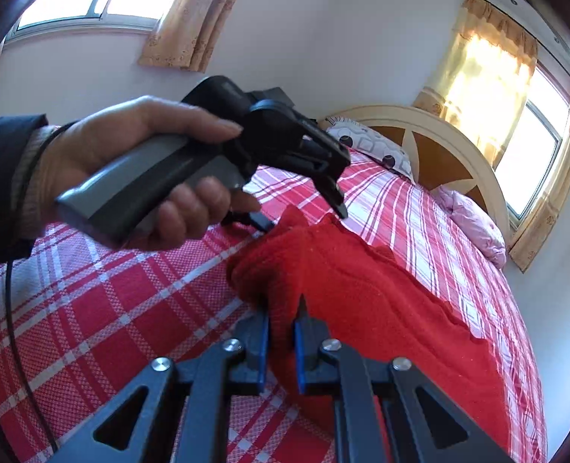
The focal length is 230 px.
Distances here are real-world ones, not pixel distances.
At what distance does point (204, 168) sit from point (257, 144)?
0.138ft

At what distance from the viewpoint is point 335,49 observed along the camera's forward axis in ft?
4.97

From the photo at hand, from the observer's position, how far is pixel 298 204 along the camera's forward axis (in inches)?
14.36

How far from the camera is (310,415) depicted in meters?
0.11

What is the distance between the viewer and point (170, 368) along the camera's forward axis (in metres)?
0.06

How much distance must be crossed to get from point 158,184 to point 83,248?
0.405 feet

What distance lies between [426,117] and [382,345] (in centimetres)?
176.6

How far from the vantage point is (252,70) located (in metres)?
1.44

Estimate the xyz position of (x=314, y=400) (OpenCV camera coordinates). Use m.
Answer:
(0.019, 0.104, 0.114)

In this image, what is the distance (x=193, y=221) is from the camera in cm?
12.4

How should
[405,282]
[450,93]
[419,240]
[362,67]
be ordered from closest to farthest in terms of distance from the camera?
[405,282], [419,240], [450,93], [362,67]

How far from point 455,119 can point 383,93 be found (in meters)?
0.60

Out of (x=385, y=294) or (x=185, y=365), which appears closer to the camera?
(x=185, y=365)

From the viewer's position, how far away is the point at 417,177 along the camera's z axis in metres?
1.50

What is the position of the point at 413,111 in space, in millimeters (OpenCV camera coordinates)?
(957, -905, 1350)

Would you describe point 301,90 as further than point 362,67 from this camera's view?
Yes

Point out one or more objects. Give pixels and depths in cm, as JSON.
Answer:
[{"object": "red-and-white plaid bedspread", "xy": [110, 309], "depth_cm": 12.0}]

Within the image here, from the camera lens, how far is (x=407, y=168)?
3.936 ft
